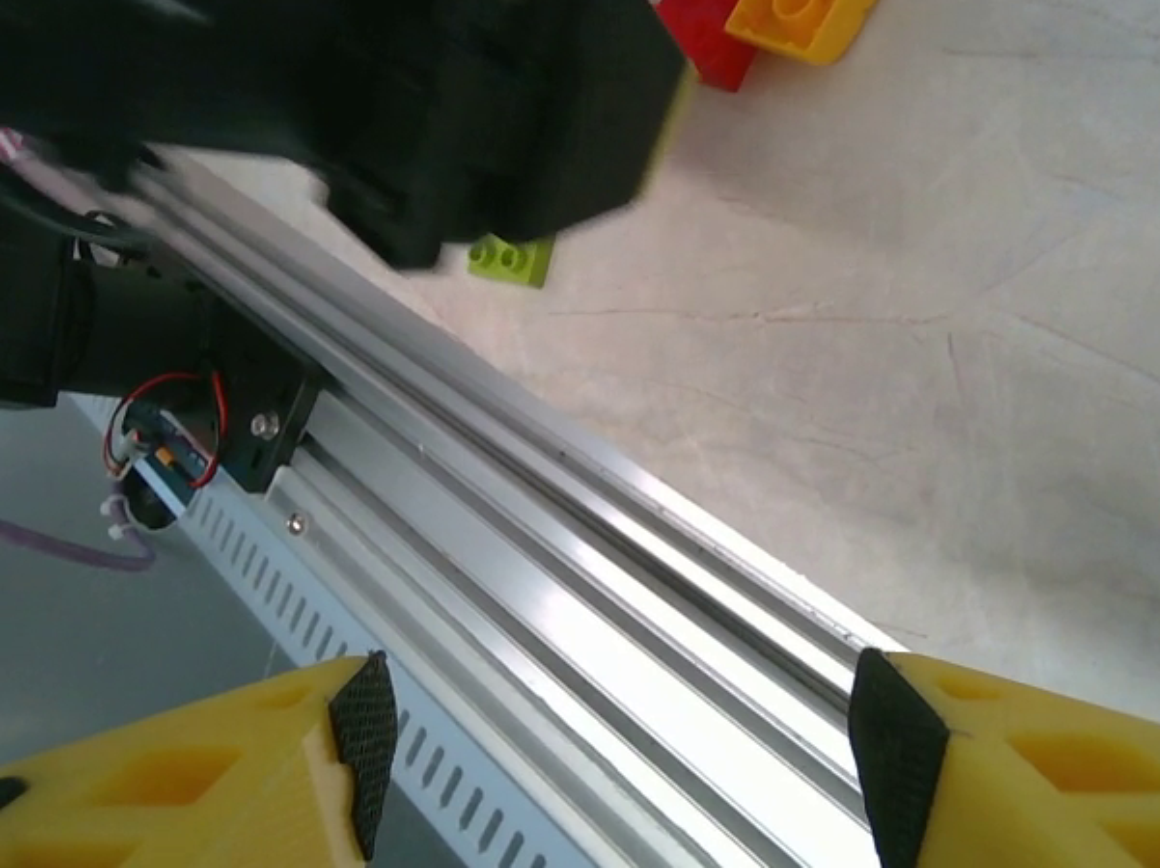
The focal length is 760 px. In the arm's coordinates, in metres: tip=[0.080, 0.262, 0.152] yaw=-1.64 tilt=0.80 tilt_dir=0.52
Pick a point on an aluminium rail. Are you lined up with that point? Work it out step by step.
Aluminium rail: at (581, 581)
Where the gripper would land if it went straight down: (872, 606)
Offset right in the picture: about -0.099 m
Offset up in the picture: about 0.006 m
Picture right, in the arm's axes = (cos(yaw), sin(yaw)) = (cos(-1.64), sin(-1.64)) = (-0.069, -0.998)
Picture up, in the arm's axes = (-sin(yaw), cos(yaw)) = (0.998, -0.069)
Move = offset right * picture right + offset up * picture up = -0.099 * (-0.069, -0.998) + 0.006 * (0.998, -0.069) = (0.013, 0.098) m
New position = tip + move = (0.080, 0.262) + (0.013, 0.098) = (0.093, 0.360) m
Distance to move = sqrt(0.013^2 + 0.098^2) = 0.099 m
Lined up (within 0.02 m)? 0.099 >= 0.02, so no
